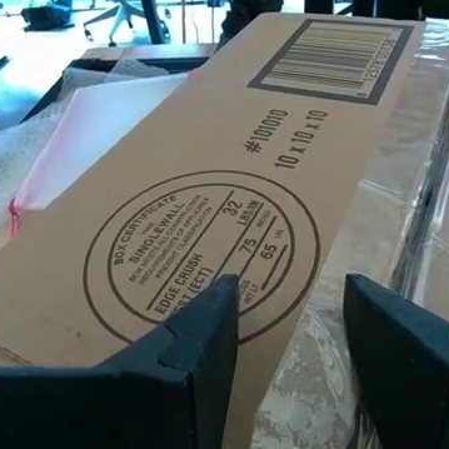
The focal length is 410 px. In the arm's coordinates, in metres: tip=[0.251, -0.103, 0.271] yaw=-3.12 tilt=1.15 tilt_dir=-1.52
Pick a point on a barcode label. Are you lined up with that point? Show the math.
Barcode label: at (334, 61)
Going straight down, the gripper lands at: (284, 315)
Gap right in the picture ≈ 0.036 m
Gap up in the picture ≈ 0.152 m
Picture right, in the arm's axes = (cos(yaw), sin(yaw)) = (cos(-3.12), sin(-3.12)) = (-1.000, -0.022)
Picture up, in the arm's axes = (-sin(yaw), cos(yaw)) = (0.022, -1.000)
Move = gap right · picture right + gap up · picture up = 0.036 · (-1.000, -0.022) + 0.152 · (0.022, -1.000) = (-0.033, -0.153) m
New position = tip + move = (0.251, -0.103) + (-0.033, -0.153) = (0.218, -0.256) m
Length of the move = √((-0.033)² + (-0.153)²) = 0.157 m
Lined up (within 0.02 m)? 0.157 ≥ 0.02, so no
